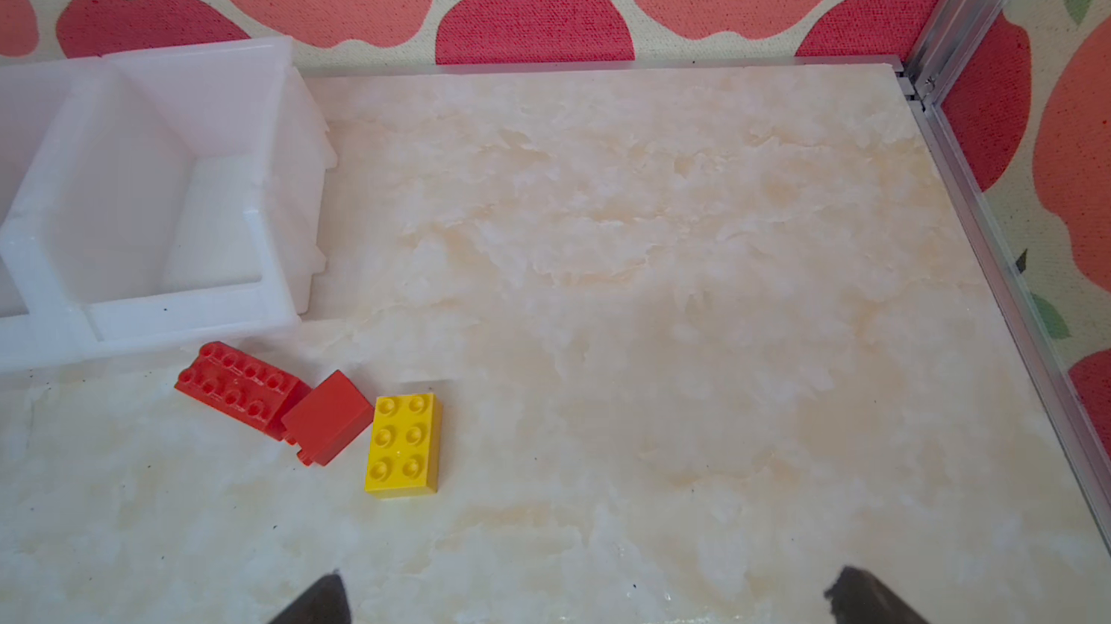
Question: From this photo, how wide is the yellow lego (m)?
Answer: ~0.035 meters.

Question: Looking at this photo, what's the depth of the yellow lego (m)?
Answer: ~0.265 meters.

